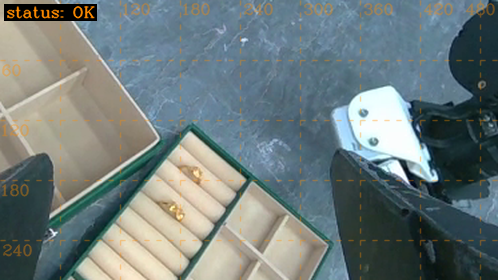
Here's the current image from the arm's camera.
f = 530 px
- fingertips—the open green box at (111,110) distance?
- 263 mm
